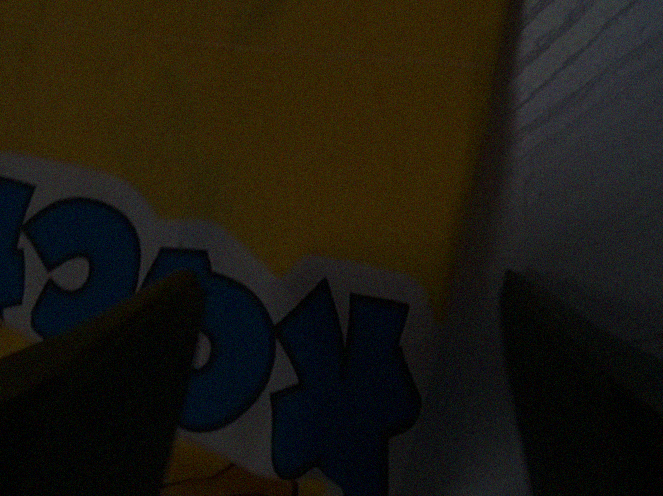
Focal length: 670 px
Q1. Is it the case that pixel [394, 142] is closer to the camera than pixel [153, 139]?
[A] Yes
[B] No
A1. [A]

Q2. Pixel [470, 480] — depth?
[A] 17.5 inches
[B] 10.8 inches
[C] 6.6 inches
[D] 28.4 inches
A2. [C]

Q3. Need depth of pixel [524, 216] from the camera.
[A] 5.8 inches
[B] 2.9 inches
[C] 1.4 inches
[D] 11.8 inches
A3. [A]

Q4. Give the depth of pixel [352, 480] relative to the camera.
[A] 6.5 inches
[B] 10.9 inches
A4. [A]

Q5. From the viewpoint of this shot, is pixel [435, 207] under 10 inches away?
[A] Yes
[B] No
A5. [A]

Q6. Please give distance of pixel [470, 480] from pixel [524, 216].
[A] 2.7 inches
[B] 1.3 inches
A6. [A]

